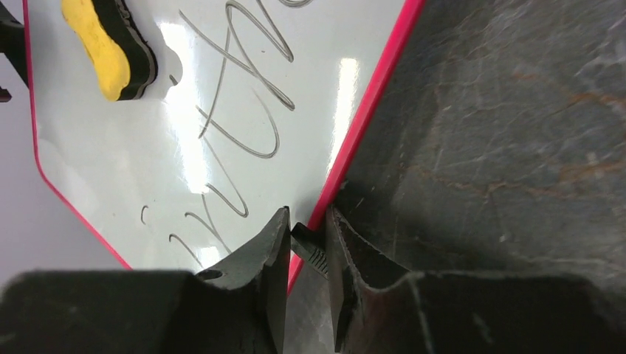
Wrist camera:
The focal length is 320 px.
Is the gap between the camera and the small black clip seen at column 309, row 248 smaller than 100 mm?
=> No
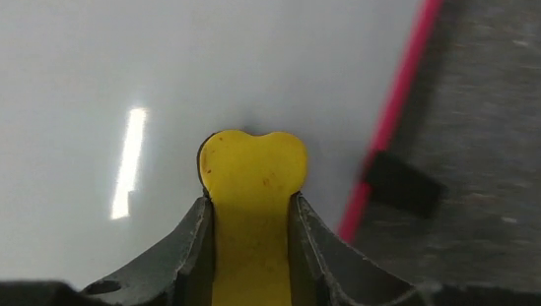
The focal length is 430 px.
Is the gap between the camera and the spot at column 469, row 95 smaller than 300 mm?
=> Yes
